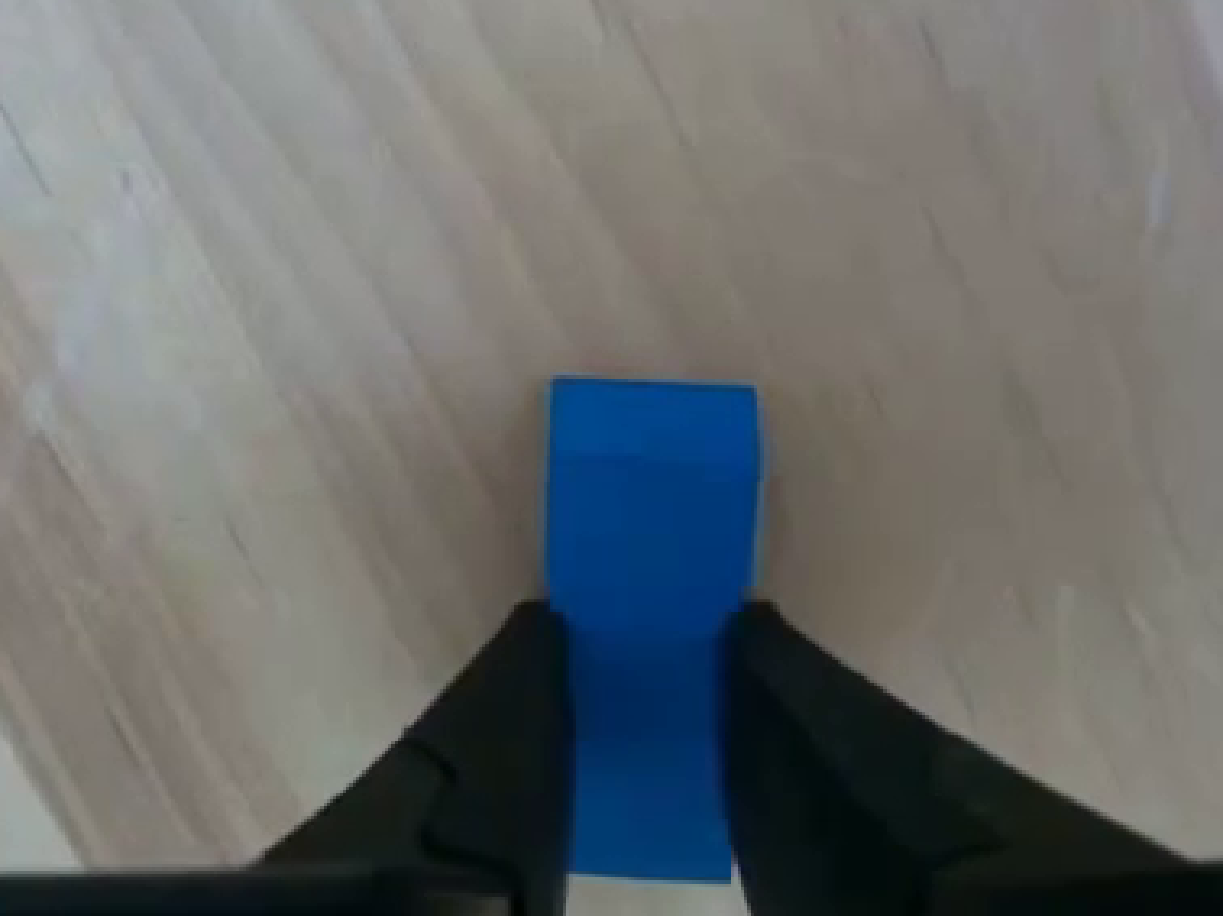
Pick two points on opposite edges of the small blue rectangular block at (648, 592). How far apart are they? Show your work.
Actual size ≈ 4.4 cm
Endpoints: (635, 875), (658, 383)
Apparent size = √((658 - 635)² + (875 - 383)²) = 493 px
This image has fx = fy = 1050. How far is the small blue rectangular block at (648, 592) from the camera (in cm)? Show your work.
Distance = focal length × actual size / apparent size = 1050 × 4.4 / 493 = 9.4 cm
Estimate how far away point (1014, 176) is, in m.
0.086
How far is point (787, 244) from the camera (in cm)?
8.8
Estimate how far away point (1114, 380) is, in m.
0.089
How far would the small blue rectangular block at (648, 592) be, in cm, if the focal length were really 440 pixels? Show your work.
Distance = focal length × actual size / apparent size = 440 × 4.4 / 493 = 3.9 cm
